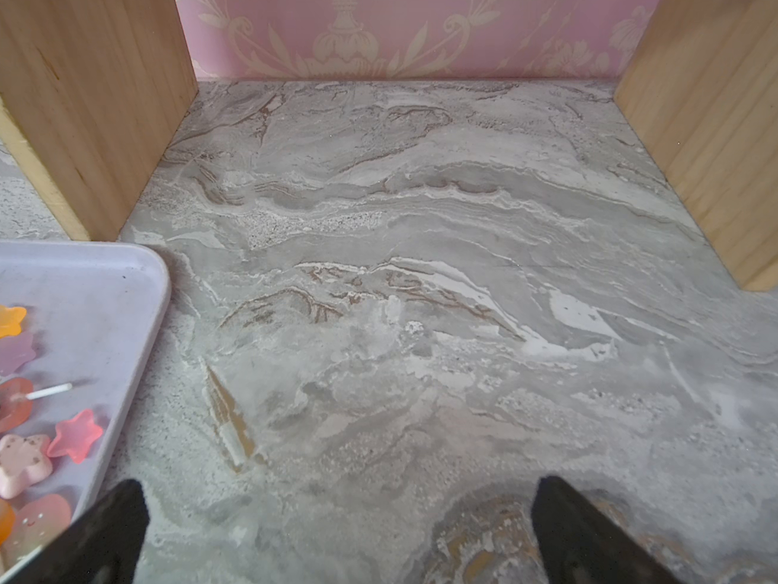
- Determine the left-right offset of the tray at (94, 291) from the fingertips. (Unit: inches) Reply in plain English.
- Probably 5.5 inches to the left.
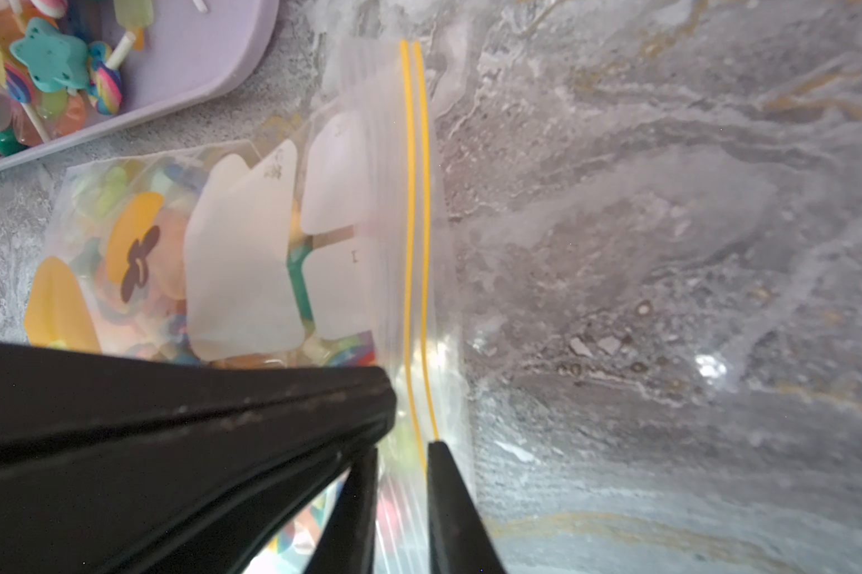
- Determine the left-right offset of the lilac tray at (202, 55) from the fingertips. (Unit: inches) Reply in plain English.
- Probably 2.9 inches to the left.
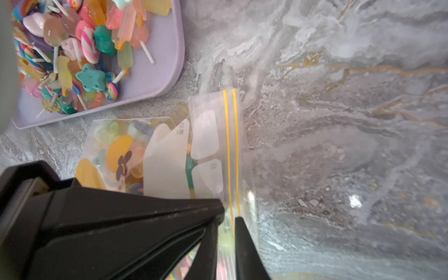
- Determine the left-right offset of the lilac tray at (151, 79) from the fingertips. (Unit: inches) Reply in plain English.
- Probably 2.7 inches to the left.
